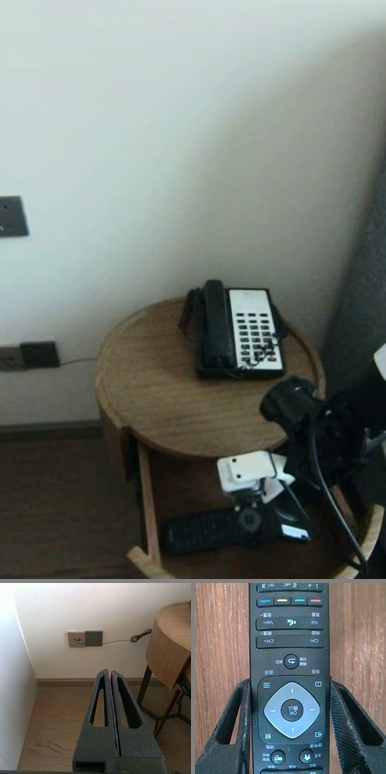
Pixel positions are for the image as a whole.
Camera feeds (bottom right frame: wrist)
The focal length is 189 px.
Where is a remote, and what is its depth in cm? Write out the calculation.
Position in the image: (290, 641)
Endpoints: (251, 689), (329, 688)
Size in the image = √((329 - 251)² + (689 - 688)²) = 78 px
True size ≈ 4.8 cm
Depth = focal length · true size / size in the image = 189 · 4.8 / 78 = 11.6 cm
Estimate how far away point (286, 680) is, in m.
0.112
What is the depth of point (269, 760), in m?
0.114
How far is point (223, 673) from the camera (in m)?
0.155
